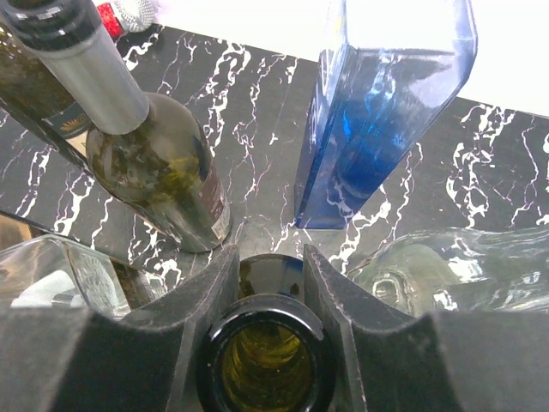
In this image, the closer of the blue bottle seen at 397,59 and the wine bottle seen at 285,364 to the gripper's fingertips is the wine bottle.
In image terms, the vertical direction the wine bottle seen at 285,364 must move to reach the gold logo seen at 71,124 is up.
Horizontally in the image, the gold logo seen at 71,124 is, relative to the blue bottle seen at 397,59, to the left.
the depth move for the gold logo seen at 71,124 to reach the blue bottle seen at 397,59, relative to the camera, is closer
